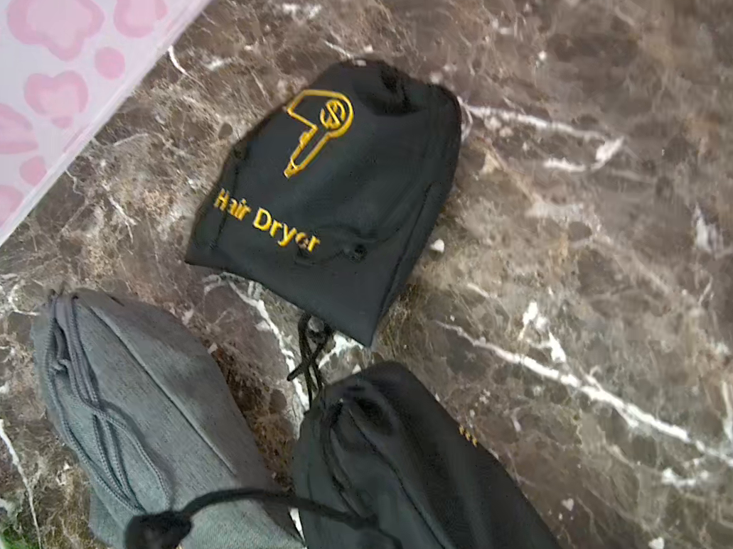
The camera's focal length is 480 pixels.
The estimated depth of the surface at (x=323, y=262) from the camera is 333 mm.
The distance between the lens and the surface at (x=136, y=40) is 574 mm.
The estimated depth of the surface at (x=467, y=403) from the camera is 337 mm.
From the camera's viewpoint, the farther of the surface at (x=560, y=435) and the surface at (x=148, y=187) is the surface at (x=148, y=187).
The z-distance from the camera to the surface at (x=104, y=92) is 583 mm.
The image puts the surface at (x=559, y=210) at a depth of 359 mm.
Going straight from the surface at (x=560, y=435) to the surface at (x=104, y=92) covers 599 mm.
